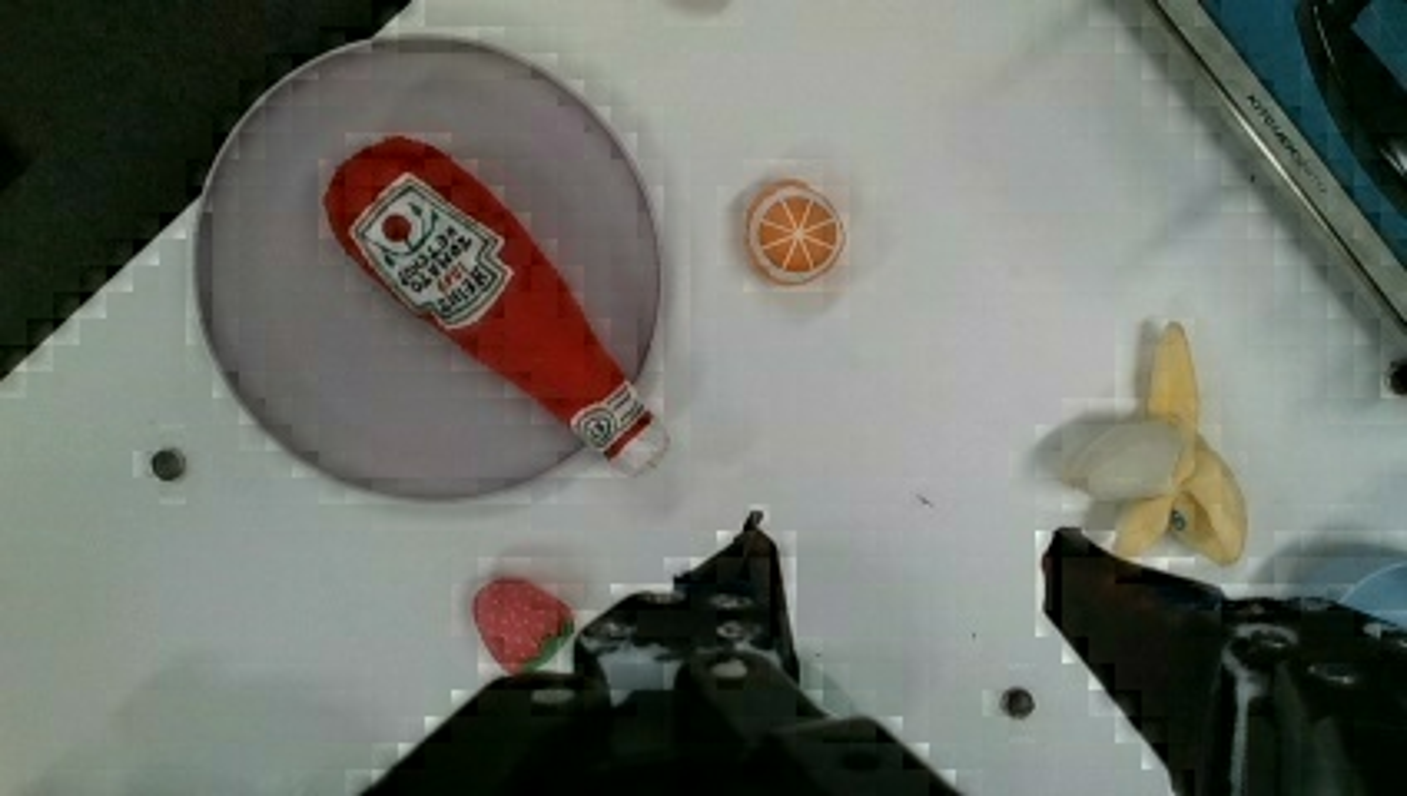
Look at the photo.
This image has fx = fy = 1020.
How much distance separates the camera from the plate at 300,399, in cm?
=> 54.0 cm
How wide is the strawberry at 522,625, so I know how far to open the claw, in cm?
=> 5.3 cm
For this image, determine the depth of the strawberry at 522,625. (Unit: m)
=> 0.543 m
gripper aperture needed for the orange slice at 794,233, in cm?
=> 5.3 cm
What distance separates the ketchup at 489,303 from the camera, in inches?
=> 19.5 in
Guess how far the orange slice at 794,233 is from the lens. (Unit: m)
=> 0.544 m
